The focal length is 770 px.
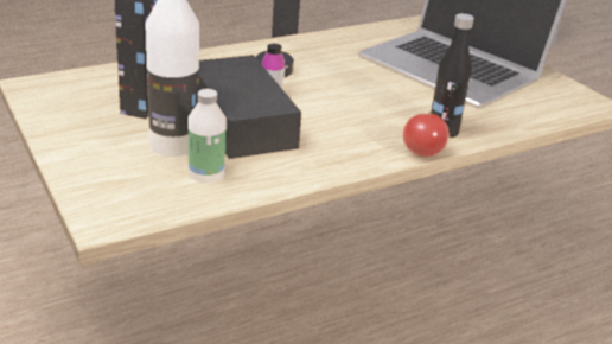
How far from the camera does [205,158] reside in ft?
4.148

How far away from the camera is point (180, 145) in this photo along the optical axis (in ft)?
4.409

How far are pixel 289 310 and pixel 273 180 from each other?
0.730 m

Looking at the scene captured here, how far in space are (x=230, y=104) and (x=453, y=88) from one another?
16.05 inches

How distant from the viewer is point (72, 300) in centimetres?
192.0

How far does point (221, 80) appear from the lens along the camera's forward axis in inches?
57.18

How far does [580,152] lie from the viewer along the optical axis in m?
2.776

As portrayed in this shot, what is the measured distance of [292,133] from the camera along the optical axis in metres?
1.384

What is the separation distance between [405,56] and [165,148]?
2.224 feet

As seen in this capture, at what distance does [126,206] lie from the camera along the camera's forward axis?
1213 mm

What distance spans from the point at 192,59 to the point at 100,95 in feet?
1.121

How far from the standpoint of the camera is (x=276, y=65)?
1528 mm

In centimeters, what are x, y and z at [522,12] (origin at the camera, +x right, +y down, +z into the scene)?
(47.4, -35.1, 173.1)

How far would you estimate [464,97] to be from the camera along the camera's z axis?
1.451 meters

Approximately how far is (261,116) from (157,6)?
260 mm

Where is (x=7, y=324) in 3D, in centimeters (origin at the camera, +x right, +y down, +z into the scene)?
(-71.6, 36.7, 183.0)

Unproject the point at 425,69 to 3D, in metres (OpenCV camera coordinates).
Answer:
(0.261, -0.226, 1.723)
